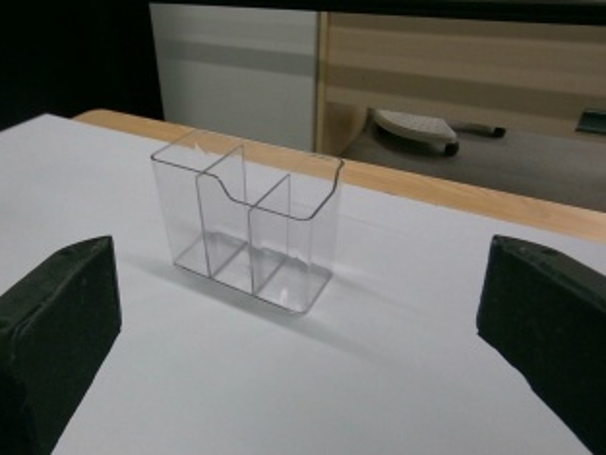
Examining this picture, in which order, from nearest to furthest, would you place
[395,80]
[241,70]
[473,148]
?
[395,80]
[241,70]
[473,148]

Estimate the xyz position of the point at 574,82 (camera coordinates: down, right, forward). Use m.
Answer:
(-0.392, 0.727, 1.209)

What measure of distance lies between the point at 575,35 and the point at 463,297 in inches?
45.09

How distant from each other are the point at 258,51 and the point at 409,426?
1484 mm

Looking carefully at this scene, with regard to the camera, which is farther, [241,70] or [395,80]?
[241,70]

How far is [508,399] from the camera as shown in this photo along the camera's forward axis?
25.8cm

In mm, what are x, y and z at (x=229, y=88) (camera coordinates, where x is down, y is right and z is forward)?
(-545, -289, 1626)

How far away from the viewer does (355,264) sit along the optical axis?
35.6 centimetres

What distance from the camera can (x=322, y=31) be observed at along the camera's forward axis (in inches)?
54.91

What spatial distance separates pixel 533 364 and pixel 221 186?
21.6 cm

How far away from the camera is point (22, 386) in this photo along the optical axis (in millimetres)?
58

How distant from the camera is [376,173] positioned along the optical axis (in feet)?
1.722

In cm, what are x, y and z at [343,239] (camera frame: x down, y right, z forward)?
(1.0, 3.5, 38.4)

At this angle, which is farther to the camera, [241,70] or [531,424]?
[241,70]

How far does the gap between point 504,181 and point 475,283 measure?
1506 millimetres

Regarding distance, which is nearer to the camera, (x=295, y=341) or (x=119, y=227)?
(x=295, y=341)

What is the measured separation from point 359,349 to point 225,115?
1.554 meters

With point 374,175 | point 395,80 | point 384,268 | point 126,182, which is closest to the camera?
point 384,268

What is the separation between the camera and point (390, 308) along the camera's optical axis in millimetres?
316

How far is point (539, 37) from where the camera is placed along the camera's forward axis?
118.8 cm

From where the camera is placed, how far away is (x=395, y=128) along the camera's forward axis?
1881 millimetres

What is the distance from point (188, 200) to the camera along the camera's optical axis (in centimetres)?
29.4

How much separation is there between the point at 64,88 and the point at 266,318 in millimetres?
1467
